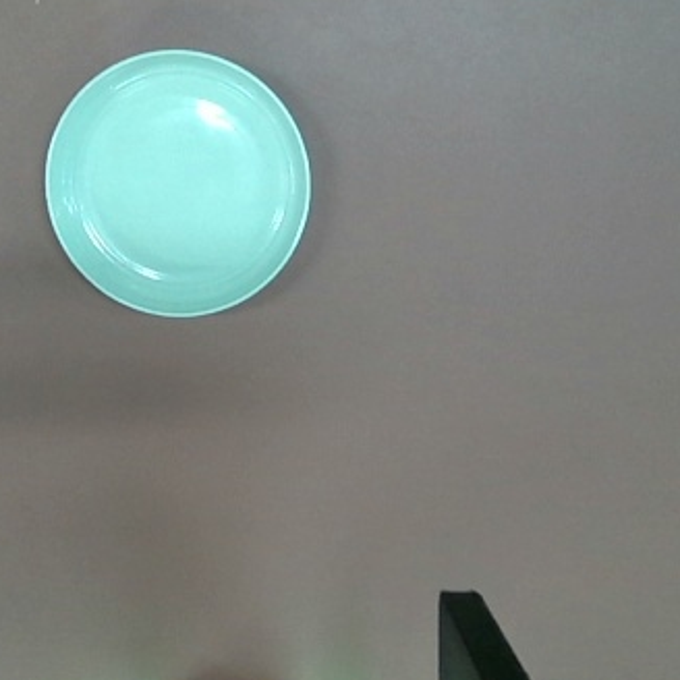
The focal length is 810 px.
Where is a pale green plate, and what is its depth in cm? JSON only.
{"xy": [179, 173], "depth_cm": 61.8}
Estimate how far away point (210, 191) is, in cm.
62.1
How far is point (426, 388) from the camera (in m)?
0.659
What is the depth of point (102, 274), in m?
0.622
